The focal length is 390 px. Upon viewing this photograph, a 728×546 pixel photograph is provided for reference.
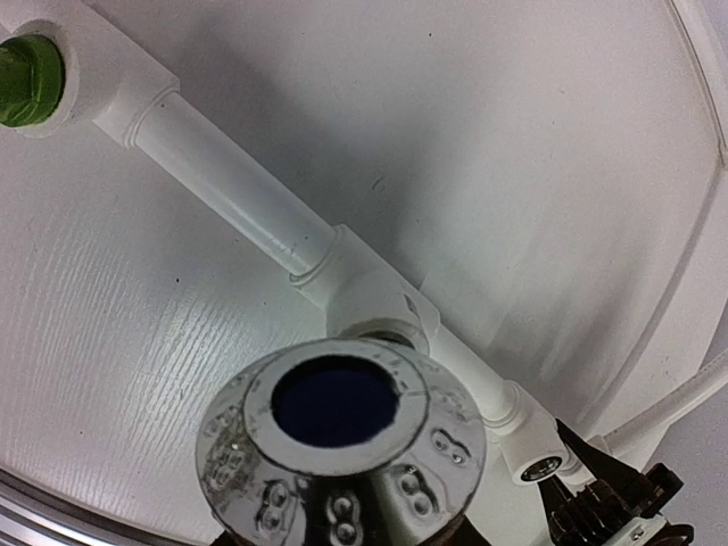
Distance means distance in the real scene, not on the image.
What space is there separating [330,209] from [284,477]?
0.127m

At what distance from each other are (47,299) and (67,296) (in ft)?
0.039

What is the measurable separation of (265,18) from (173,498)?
257 millimetres

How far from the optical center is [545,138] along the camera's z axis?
8.16 inches

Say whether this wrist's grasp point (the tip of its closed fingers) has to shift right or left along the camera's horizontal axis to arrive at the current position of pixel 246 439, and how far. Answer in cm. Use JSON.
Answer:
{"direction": "left", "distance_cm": 2.3}

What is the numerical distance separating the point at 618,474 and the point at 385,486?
0.213 meters

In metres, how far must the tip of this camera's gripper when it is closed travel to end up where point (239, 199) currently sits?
0.095

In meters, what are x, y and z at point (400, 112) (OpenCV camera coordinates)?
(0.023, -0.074, 0.176)

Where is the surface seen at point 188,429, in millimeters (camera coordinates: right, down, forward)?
(-86, 84, 175)

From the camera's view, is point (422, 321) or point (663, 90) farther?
point (663, 90)

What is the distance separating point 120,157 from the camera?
140 millimetres

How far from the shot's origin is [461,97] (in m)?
0.184

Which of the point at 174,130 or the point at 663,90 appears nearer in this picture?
the point at 174,130

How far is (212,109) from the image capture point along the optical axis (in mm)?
149

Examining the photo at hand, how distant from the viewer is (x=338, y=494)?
6.5 cm

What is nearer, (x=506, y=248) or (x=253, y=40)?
(x=253, y=40)

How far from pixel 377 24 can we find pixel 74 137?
0.148 meters

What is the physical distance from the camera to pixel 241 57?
0.483 feet

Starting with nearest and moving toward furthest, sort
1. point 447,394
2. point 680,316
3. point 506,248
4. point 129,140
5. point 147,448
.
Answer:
point 447,394 → point 129,140 → point 147,448 → point 506,248 → point 680,316

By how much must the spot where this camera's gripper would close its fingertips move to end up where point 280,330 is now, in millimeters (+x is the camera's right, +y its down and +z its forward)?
(-35, -21, 87)

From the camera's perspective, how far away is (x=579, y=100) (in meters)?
0.211

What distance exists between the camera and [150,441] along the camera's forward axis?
17.0cm

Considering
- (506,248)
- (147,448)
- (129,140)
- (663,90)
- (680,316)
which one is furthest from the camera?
(680,316)

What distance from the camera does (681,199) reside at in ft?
0.917

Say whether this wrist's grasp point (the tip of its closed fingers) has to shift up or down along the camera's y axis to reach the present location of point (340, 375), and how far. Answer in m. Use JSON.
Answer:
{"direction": "up", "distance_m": 0.027}

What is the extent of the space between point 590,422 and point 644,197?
0.208m

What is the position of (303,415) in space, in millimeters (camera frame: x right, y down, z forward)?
(-11, 32, 79)
